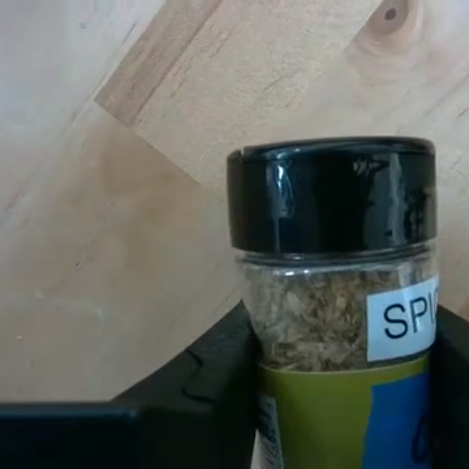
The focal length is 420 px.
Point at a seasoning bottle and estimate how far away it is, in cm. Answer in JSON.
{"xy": [334, 197], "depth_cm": 7.1}
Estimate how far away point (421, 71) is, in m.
0.113
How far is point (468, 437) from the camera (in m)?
0.066
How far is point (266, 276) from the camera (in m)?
0.076
